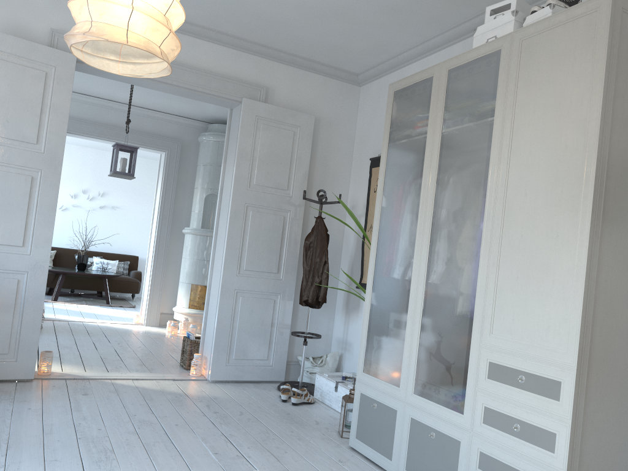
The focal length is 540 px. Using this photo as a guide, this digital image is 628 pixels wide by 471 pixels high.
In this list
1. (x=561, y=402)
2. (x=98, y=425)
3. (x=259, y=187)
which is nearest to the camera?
(x=561, y=402)

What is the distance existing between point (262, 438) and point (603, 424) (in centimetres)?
185

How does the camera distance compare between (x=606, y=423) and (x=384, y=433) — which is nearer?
(x=606, y=423)

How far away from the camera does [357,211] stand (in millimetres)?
4873

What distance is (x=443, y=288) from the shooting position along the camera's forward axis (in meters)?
4.83

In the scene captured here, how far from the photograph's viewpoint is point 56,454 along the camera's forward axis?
2600 mm

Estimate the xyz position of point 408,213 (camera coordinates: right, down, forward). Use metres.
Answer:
(0.97, -0.32, 5.55)

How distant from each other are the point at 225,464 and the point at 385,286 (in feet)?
10.7

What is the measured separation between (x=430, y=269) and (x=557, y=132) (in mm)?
2968

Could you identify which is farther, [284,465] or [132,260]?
[132,260]

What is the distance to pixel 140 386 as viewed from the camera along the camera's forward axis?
4038mm

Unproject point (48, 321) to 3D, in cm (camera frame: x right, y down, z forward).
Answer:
(-324, 92, 664)

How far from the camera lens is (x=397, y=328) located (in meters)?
5.38

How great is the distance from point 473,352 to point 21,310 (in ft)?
10.0

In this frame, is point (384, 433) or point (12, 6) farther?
point (12, 6)

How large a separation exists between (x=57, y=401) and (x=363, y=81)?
141 inches

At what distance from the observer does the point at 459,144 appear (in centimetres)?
530

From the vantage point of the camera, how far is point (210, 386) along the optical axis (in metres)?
4.28

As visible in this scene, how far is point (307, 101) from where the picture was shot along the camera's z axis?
484 cm

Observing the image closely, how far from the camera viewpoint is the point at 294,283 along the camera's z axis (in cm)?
472

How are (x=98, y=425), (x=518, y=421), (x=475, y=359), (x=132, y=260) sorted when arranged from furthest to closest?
(x=132, y=260) > (x=98, y=425) > (x=475, y=359) > (x=518, y=421)

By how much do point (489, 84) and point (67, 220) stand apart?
8.25 meters

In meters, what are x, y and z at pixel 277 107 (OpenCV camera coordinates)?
(-0.31, -1.18, 4.62)
